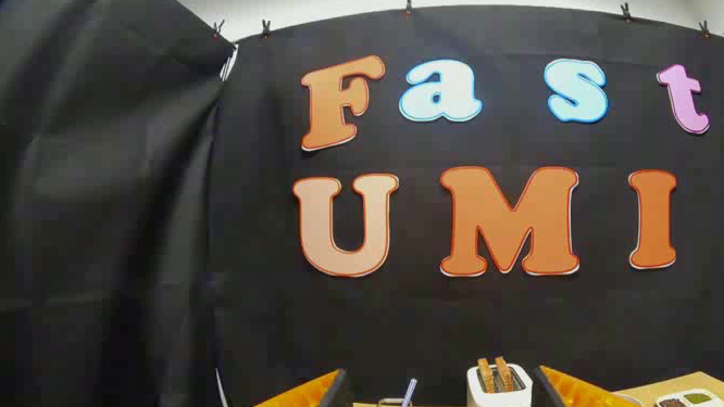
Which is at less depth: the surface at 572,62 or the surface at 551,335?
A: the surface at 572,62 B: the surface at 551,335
B: the surface at 551,335
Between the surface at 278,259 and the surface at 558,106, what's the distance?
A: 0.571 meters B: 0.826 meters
B: 0.826 meters
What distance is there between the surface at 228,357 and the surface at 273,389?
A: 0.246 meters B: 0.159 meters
B: 0.159 meters
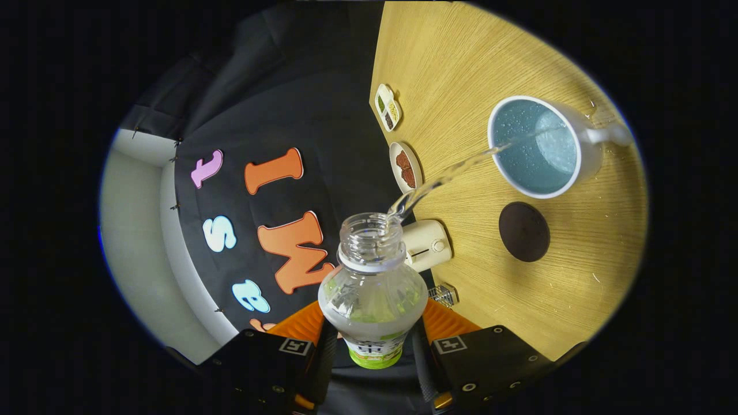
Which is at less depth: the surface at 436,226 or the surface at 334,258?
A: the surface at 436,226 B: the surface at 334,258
A: the surface at 436,226
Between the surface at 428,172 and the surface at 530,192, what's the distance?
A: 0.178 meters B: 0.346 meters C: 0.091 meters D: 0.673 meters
B: 0.346 meters
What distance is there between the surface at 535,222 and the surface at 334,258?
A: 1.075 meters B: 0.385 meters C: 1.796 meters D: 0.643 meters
D: 0.643 meters
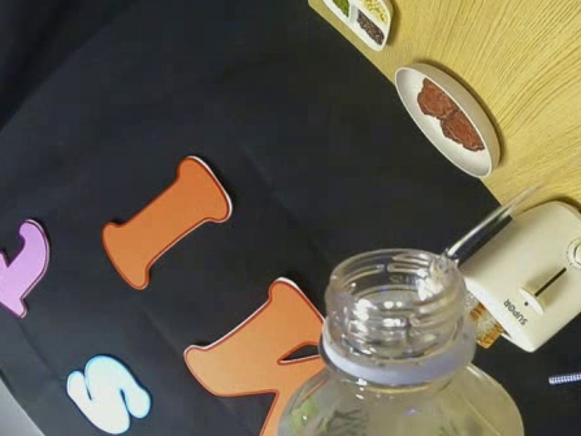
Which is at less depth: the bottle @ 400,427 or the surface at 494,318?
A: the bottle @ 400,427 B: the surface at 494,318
A: the bottle @ 400,427
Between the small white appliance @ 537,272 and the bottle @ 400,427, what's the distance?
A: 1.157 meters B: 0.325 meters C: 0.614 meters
B: 0.325 meters
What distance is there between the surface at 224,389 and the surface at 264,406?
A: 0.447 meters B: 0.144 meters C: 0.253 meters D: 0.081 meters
D: 0.081 meters
